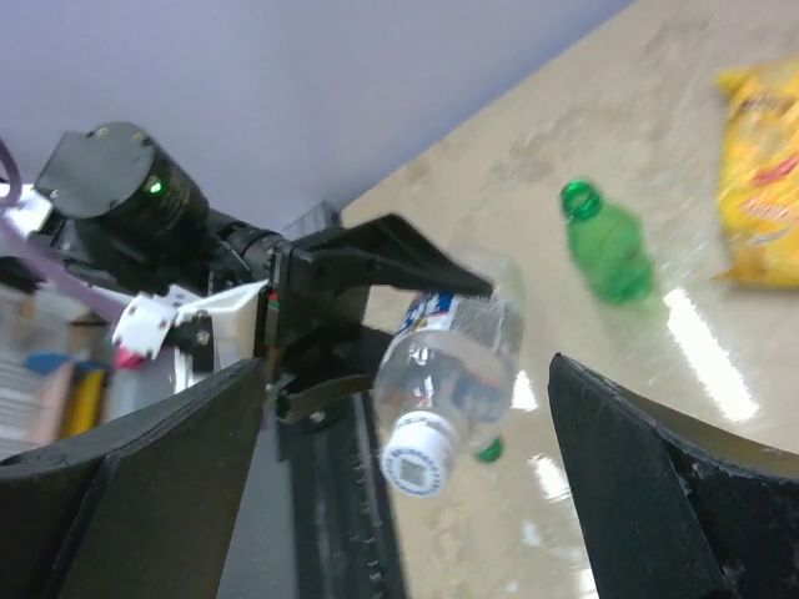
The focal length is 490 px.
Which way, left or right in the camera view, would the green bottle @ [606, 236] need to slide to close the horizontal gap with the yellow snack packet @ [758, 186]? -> Right.
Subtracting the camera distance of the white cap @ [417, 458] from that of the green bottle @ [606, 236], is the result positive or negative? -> Positive.
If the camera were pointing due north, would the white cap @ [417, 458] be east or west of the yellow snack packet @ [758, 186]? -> West.
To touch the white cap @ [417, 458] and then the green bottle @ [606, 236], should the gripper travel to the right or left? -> Right.
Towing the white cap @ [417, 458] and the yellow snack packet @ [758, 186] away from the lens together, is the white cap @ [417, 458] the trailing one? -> Yes.
